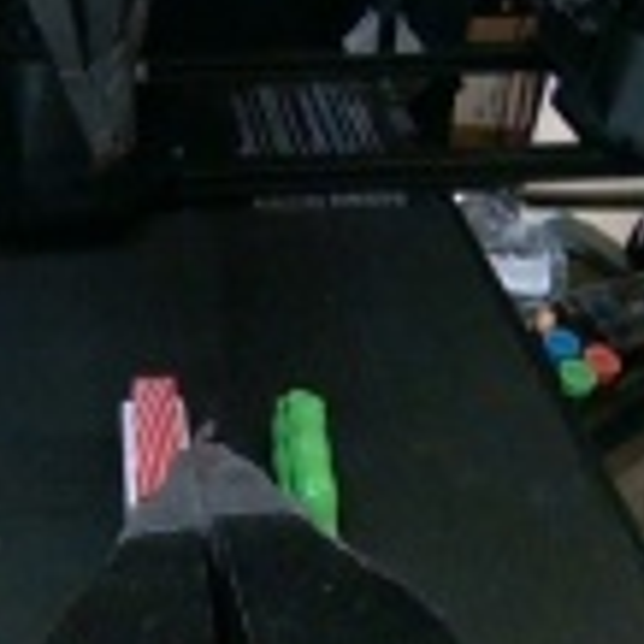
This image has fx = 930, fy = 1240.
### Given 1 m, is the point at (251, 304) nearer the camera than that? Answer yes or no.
Yes

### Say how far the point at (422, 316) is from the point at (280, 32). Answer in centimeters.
34.9 cm

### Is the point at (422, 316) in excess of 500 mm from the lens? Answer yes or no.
Yes

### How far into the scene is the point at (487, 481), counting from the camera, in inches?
21.4 in

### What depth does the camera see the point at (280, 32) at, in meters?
0.904 m

